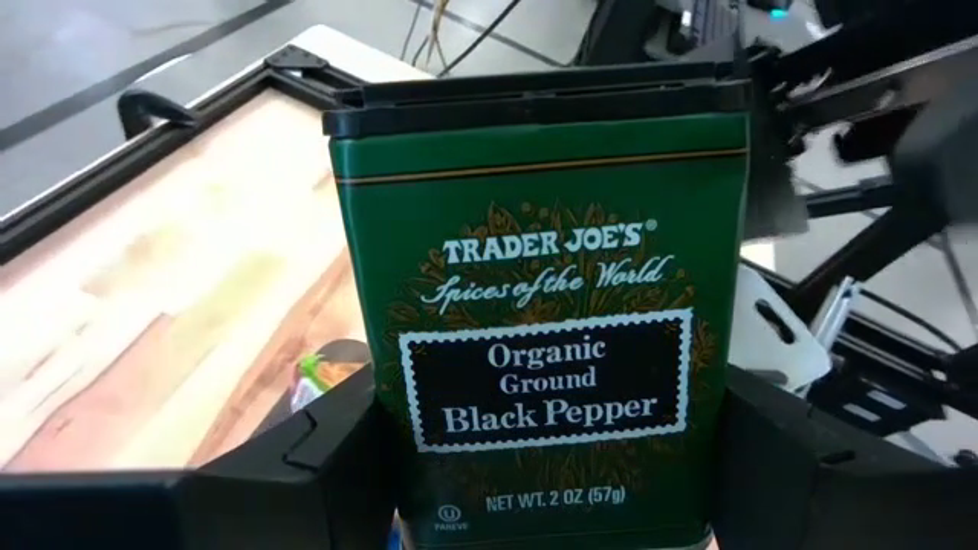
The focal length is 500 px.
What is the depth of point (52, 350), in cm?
37.6
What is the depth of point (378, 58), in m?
0.729
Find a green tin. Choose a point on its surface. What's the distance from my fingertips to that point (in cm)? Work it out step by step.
Where the fingertips would meet: at (539, 366), depth ≈ 11.0 cm
Green tin: at (534, 306), depth ≈ 7.0 cm
Forward = object depth − fingertip depth = 7.0 − 11.0 = -4.0 cm
Right of the fingertips ≈ -0.4 cm
Down from the fingertips ≈ -1.5 cm
Straight-line distance = √(forward² + right² + down²) = √((-4.0)² + (-0.4)² + (-1.5)²) = 4.3 cm
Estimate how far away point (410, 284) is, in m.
0.069
